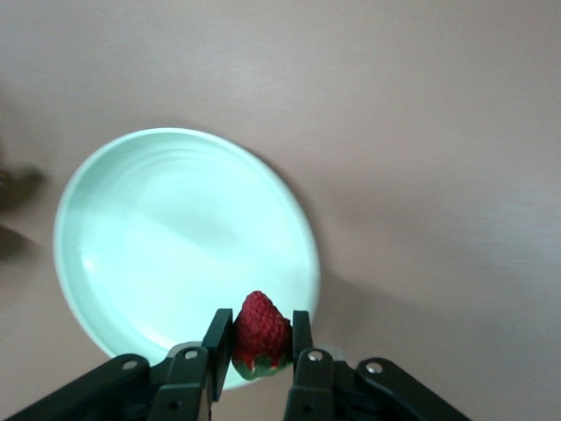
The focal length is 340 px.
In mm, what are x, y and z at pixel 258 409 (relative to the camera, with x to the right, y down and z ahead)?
(-21, 165, 287)

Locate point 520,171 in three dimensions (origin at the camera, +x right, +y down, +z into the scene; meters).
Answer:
(0.152, -0.027, 0.216)

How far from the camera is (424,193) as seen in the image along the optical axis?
22.9cm

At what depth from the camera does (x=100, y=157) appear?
238 mm

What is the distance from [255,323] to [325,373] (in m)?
0.045

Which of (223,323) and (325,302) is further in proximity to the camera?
(325,302)

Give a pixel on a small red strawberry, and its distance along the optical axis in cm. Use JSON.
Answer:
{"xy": [260, 328], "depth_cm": 14.3}

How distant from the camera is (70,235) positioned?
0.258 m

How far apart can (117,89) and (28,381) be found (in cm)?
29.3

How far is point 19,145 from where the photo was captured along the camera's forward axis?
0.276 metres

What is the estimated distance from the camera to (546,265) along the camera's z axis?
0.737 feet

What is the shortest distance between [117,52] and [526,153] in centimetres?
28.8

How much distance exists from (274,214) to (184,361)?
0.448 feet

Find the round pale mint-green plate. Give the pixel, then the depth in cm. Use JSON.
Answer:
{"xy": [131, 219], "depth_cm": 26.7}

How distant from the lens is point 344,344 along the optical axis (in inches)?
10.28

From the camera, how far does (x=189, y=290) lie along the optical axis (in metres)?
0.269

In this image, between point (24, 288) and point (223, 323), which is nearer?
point (223, 323)

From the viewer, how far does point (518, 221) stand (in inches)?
8.75

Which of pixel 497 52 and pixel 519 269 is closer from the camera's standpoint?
pixel 497 52
